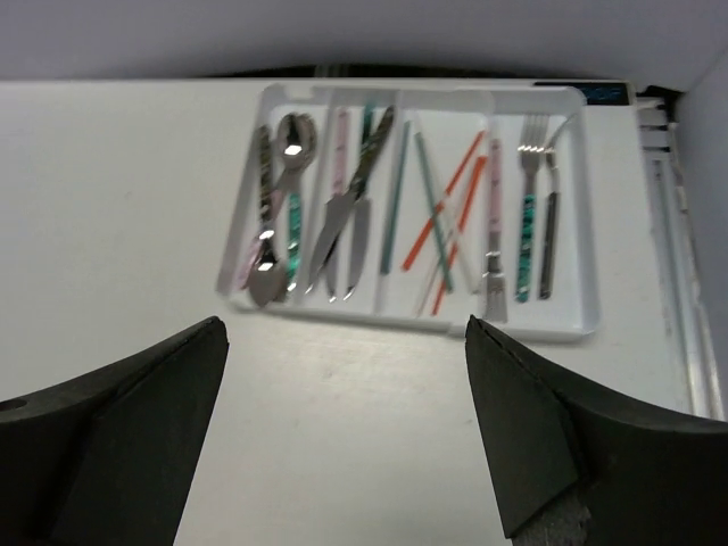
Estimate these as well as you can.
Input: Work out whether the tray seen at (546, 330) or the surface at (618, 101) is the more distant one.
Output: the surface at (618, 101)
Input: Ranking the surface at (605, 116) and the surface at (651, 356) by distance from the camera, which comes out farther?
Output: the surface at (605, 116)
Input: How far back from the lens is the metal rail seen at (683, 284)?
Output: 45.5 cm
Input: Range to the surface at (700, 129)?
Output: 48.2 cm
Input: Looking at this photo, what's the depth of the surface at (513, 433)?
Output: 10.2 cm
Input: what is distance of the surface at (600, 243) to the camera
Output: 46.2 cm
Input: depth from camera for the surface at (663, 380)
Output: 41.4 cm
